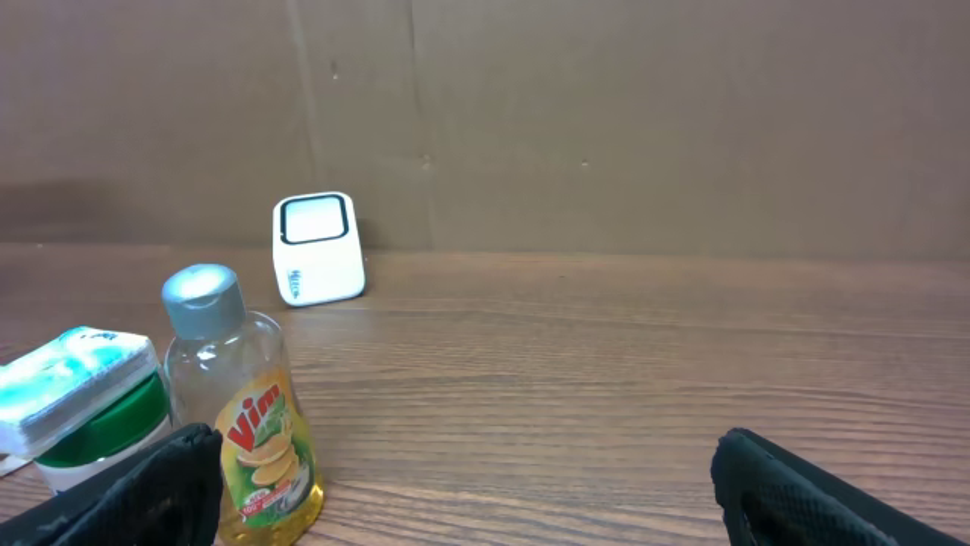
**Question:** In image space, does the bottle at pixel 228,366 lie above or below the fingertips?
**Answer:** In the picture, the bottle at pixel 228,366 is above the fingertips.

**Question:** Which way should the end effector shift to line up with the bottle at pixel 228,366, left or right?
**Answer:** Confirmed: left.

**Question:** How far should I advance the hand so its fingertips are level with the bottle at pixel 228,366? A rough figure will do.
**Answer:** About 5 in, forward only.

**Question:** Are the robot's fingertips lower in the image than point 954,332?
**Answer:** Yes.

